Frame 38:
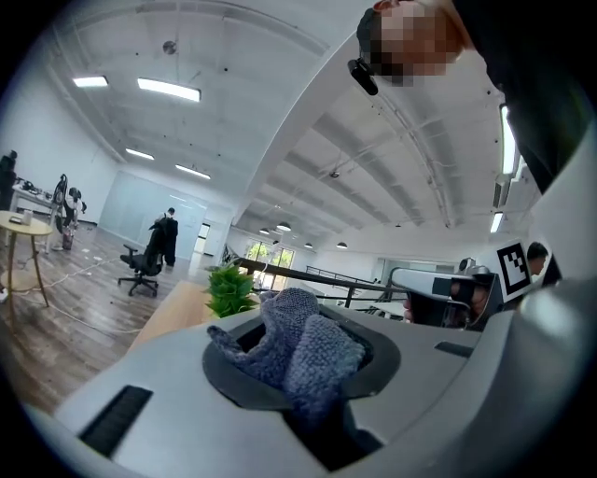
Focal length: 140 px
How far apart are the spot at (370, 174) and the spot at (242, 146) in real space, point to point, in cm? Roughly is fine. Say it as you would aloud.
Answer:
three hundred forty-six centimetres
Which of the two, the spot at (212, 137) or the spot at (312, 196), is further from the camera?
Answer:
the spot at (312, 196)
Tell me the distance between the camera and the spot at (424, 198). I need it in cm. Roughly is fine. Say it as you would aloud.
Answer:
three hundred twenty-five centimetres
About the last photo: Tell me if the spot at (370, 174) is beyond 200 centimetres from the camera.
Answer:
yes
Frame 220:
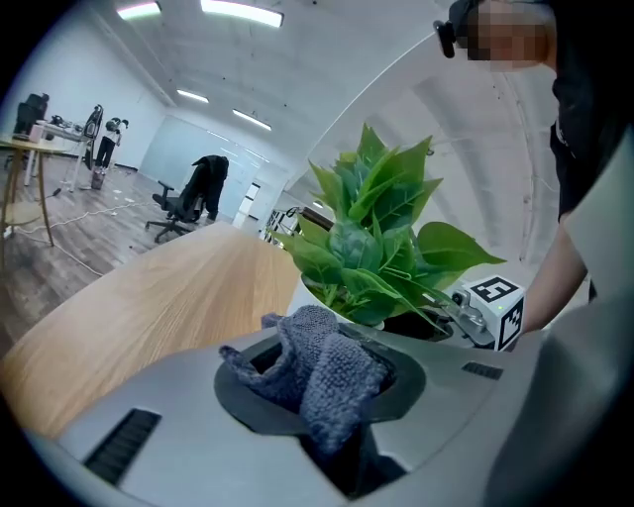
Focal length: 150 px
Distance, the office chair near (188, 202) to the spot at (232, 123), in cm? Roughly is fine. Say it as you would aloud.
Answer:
four hundred twenty-two centimetres
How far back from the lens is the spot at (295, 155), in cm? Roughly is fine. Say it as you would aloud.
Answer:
four hundred fifty-three centimetres
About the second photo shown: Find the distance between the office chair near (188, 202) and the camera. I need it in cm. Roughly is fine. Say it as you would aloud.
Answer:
one hundred thirty-three centimetres
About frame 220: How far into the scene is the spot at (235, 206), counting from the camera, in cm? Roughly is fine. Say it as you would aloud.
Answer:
four hundred fifty-four centimetres
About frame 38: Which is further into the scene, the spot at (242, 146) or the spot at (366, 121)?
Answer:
the spot at (242, 146)
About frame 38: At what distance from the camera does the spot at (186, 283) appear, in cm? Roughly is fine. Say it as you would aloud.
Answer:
eighty-two centimetres
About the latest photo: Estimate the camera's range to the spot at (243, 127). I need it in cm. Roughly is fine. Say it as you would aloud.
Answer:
three hundred fifty-eight centimetres
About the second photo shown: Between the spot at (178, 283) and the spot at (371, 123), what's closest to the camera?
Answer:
the spot at (178, 283)
